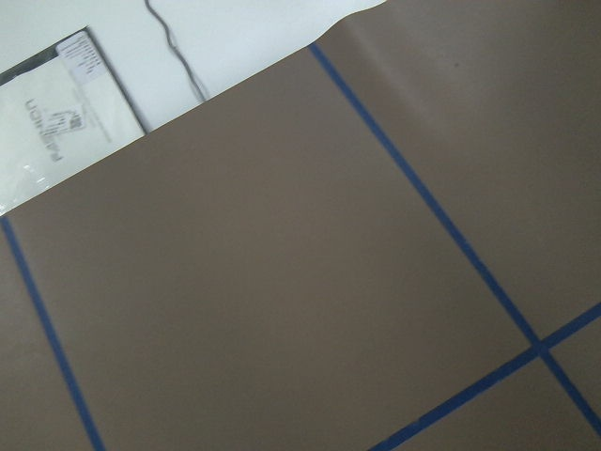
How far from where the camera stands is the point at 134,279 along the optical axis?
17.70 inches

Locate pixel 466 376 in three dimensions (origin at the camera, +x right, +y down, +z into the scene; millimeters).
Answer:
(151, 136, 400)

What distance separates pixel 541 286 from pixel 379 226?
0.16 m

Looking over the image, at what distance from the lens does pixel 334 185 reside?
46.0 cm

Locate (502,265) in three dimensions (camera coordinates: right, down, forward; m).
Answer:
(0.196, 0.036, 0.424)

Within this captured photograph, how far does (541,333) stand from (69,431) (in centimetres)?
45.5

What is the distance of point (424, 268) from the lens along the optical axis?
16.89 inches

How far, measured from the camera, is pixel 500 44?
19.28 inches

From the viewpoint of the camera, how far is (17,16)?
27.03 inches

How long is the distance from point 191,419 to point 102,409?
0.288 ft

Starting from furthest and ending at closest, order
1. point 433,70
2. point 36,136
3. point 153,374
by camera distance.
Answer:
point 36,136
point 433,70
point 153,374

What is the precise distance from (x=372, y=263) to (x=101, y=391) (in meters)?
0.29

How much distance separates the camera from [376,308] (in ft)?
1.39

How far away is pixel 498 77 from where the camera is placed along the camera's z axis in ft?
1.57

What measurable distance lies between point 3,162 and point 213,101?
1.115 feet

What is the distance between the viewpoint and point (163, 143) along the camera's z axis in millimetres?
488

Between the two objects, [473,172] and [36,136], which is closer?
[473,172]

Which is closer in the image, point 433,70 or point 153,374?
point 153,374

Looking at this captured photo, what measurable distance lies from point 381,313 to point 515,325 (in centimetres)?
12.3

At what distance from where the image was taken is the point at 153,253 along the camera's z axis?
1.494 feet

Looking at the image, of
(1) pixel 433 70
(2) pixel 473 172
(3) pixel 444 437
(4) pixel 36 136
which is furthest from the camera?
(4) pixel 36 136

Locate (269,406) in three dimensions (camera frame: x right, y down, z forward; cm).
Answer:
(-2.9, 16.6, 40.7)

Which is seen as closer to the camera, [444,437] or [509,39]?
[444,437]
